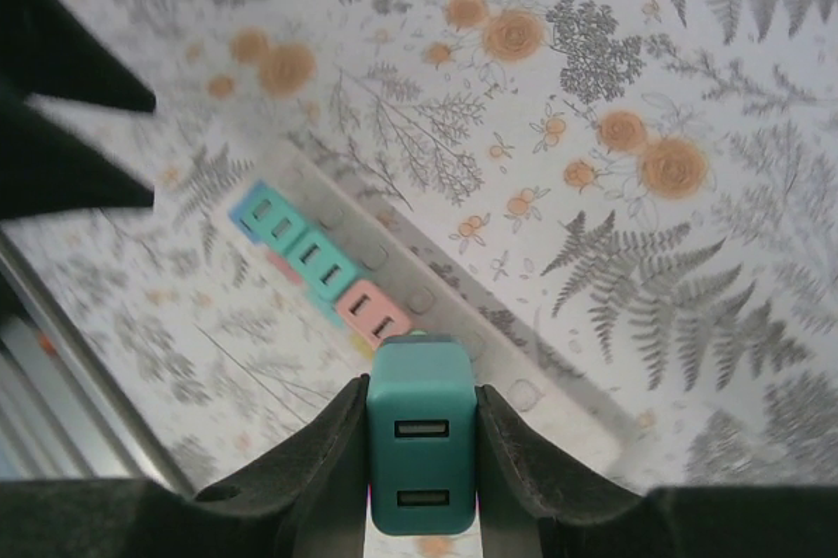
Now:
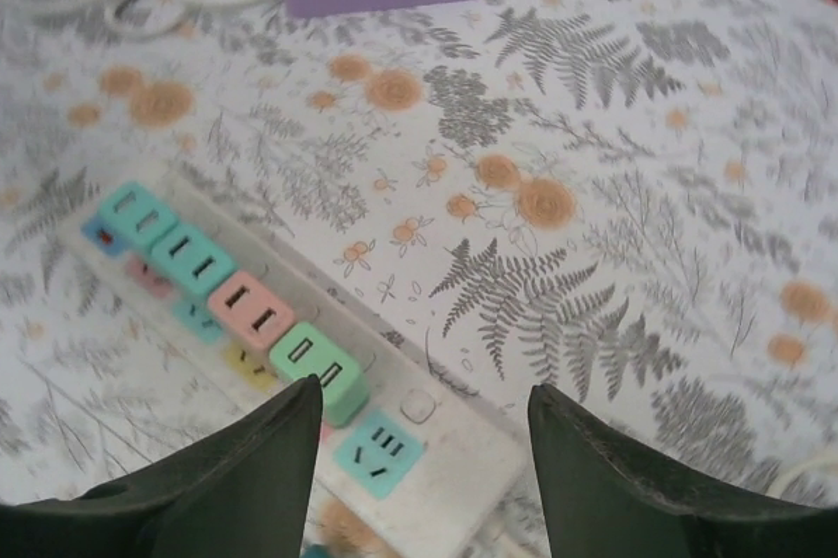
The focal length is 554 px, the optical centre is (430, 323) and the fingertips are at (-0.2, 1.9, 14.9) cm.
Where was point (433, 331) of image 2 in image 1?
[543, 311]
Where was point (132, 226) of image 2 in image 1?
[269, 232]
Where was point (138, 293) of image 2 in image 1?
[279, 280]
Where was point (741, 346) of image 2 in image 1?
out of view
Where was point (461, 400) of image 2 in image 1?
[563, 391]
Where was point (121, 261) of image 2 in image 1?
[262, 248]
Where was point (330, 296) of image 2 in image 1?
[445, 282]
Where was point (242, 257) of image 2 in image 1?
[364, 247]
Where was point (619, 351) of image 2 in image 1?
[737, 338]
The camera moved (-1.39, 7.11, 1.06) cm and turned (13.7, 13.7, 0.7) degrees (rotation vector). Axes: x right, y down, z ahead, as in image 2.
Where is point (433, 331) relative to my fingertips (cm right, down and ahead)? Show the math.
Same point in image 1: (543, 311)
Lens distortion: small
Corrected for the turn = (543, 311) rotated by (-13.7, -13.7, -0.7) degrees = (410, 444)
Shift in y = 444 − 331 = 113 px
Pixels from centre = 444 − 323 = 121 px
Depth = (focal length × move down − pixels from centre × move ahead) ÷ shift = (554 × 7.11 − 121 × 1.06) ÷ 113 = (3938.94 − 128.26) ÷ 113 = 3810.68 ÷ 113 = 33.7 cm
Right of the camera = (x − centre x) × depth ÷ focal length = (433 − 430) × 33.7 ÷ 554 = 0.2 cm
Down from the camera = (y − centre y) × depth ÷ focal length = (331 − 323) × 33.7 ÷ 554 = 0.5 cm
From the fingertips = (right, down, depth) − fingertips = (0.2, 0.5, 33.7) − (-0.2, 1.9, 14.9) = (0.4, -1.4, 18.8) cm
Between the fingers? no
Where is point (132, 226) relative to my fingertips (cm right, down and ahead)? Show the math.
Same point in image 1: (269, 232)
Lens distortion: small
Corrected for the turn = (269, 232) rotated by (-13.7, -13.7, -0.7) degrees = (113, 366)
Shift in y = 366 − 226 = 140 px
Pixels from centre = 366 − 323 = 43 px
Depth = (focal length × move down − pixels from centre × move ahead) ÷ shift = (554 × 7.11 − 43 × 1.06) ÷ 140 = (3938.94 − 45.58) ÷ 140 = 3893.36 ÷ 140 = 27.8 cm
Right of the camera = (x − centre x) × depth ÷ focal length = (132 − 430) × 27.8 ÷ 554 = -15.0 cm
Down from the camera = (y − centre y) × depth ÷ focal length = (226 − 323) × 27.8 ÷ 554 = -4.9 cm
From the fingertips = (right, down, depth) − fingertips = (-15.0, -4.9, 27.8) − (-0.2, 1.9, 14.9) = (-14.8, -6.8, 12.9) cm
Between the fingers? no
